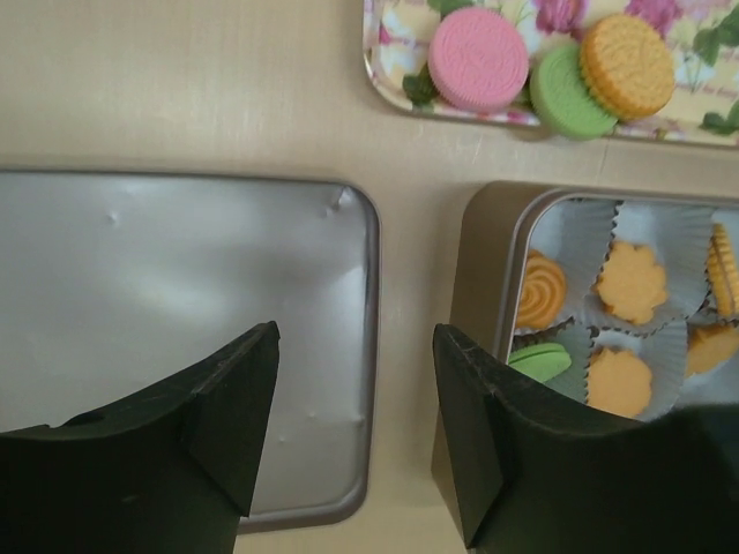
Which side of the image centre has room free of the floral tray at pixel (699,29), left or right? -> left
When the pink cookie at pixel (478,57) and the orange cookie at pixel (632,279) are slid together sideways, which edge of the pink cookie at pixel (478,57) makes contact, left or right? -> right
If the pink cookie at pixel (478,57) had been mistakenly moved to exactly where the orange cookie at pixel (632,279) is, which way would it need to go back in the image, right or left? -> left
